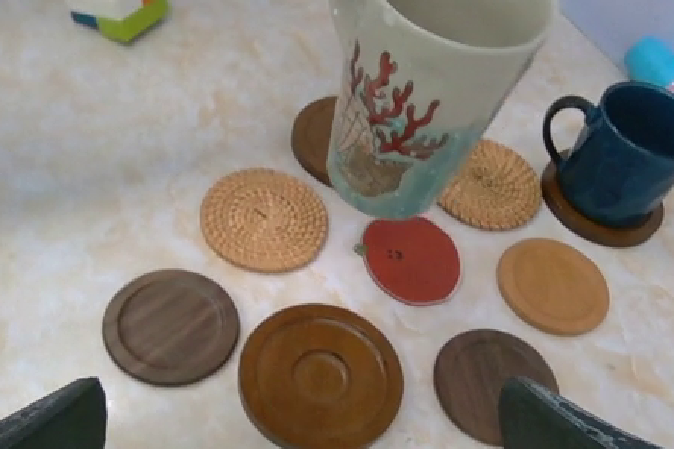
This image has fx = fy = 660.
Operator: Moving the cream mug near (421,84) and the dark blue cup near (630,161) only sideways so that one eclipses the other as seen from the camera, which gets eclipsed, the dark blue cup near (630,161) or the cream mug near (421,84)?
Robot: the dark blue cup
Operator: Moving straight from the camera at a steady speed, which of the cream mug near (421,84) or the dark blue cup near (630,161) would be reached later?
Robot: the dark blue cup
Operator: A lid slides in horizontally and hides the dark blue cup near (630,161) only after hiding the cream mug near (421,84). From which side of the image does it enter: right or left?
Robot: left
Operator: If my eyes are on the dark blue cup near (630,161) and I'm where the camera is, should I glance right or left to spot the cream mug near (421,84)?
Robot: left
